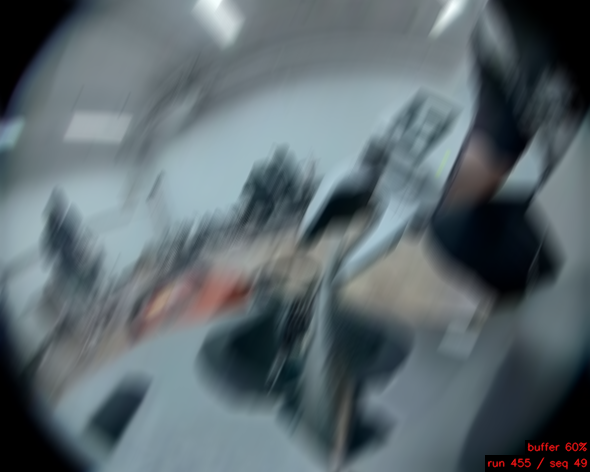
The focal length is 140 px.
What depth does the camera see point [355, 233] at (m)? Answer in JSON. {"result_m": 1.28}
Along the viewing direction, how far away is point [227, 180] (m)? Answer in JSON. {"result_m": 2.62}
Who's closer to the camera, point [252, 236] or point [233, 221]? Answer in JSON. {"result": "point [252, 236]"}
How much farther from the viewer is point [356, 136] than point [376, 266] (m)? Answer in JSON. {"result_m": 1.38}
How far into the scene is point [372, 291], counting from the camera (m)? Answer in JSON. {"result_m": 0.60}
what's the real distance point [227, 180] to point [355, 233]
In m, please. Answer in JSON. {"result_m": 2.70}
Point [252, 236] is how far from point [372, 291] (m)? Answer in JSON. {"result_m": 1.99}
